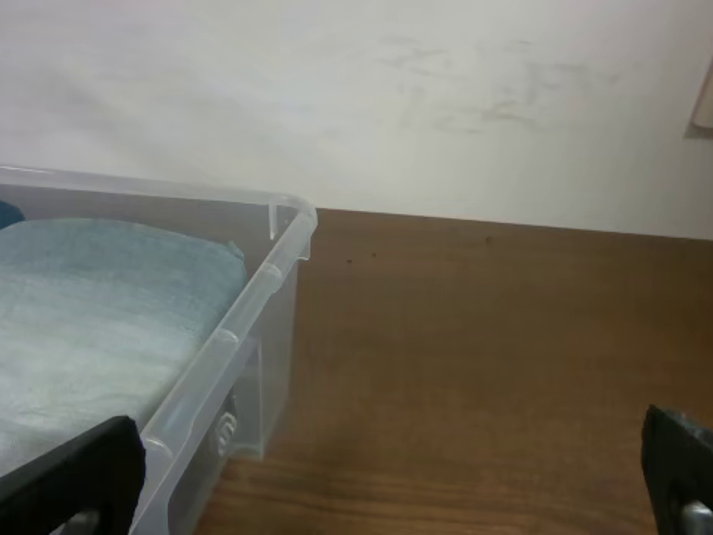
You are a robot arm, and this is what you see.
Given the white wall @ (345, 103) and the pale blue folded cloth @ (49, 311), return the one farther from the camera. Use a full sentence.

Checking the white wall @ (345, 103) against the pale blue folded cloth @ (49, 311), the farther from the camera turns out to be the white wall.

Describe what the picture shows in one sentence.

Two dark gripper fingers reach in at the lower edges of the view, with a translucent bin holding a light blue cloth-like item on the left and bare brown wood on the right.

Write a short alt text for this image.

A clear plastic bin with pale blue fabric inside sits on a brown wooden surface by a white wall.

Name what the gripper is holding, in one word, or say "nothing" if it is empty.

Nothing

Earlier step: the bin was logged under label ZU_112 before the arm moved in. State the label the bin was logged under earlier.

Label ZU_112

